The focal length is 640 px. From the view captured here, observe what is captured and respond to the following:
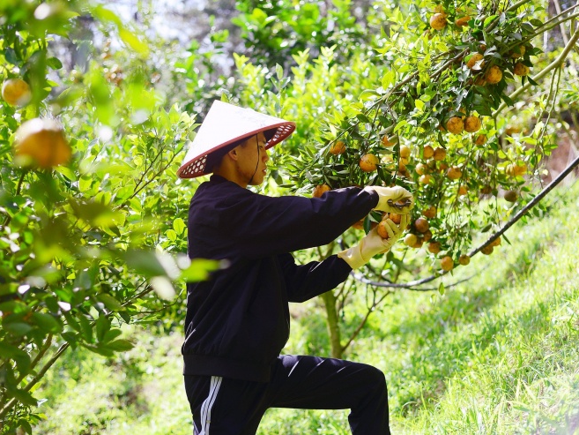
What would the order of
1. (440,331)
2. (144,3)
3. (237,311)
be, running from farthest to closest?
(144,3), (440,331), (237,311)

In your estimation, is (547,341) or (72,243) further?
(547,341)

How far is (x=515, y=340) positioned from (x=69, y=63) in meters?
14.2

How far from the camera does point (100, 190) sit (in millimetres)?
2334

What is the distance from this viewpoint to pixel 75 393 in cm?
551

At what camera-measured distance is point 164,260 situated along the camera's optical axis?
3.54 feet

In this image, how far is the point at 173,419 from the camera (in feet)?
15.2

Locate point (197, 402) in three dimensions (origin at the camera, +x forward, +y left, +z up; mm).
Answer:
(2091, 301, -607)

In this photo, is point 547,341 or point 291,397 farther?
point 547,341

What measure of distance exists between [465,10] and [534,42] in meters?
2.96

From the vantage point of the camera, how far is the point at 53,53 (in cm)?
267

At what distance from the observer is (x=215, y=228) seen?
206 cm

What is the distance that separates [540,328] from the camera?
301 centimetres

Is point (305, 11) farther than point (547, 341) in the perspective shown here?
Yes

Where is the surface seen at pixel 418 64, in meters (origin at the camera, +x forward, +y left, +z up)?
(2.34, -0.47, 0.56)

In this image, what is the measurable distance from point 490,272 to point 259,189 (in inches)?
112

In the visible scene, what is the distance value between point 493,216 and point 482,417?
3.44 ft

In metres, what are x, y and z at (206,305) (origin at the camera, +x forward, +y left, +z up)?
(2.12, 0.28, -0.29)

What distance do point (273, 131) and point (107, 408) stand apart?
355 centimetres

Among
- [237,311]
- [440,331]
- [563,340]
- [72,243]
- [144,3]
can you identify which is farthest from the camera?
[144,3]

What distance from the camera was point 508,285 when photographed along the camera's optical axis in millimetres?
4589

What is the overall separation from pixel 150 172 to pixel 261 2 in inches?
100

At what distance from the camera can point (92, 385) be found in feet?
18.2
